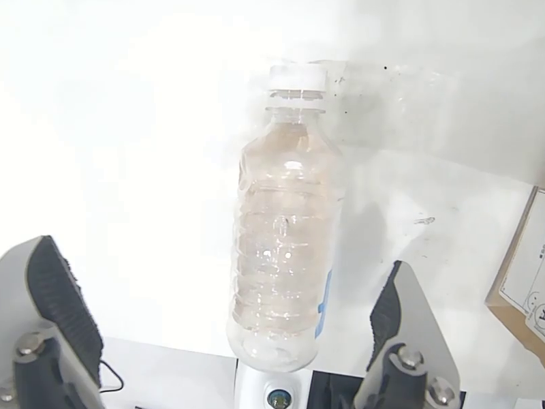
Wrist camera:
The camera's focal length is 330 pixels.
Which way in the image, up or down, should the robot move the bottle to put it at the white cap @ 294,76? Up
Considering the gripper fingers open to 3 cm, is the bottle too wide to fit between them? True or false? True
